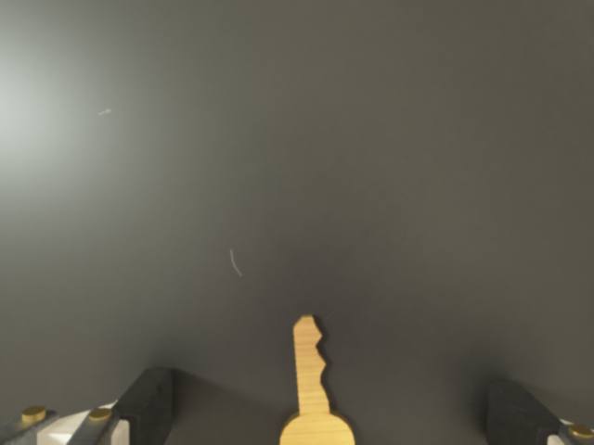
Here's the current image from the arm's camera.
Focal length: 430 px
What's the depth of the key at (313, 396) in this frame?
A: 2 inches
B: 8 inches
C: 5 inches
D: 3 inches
C
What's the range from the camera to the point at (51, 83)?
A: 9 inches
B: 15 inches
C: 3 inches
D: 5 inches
D
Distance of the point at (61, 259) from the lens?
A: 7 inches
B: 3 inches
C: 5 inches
C
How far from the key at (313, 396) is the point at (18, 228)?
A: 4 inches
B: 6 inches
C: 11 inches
A
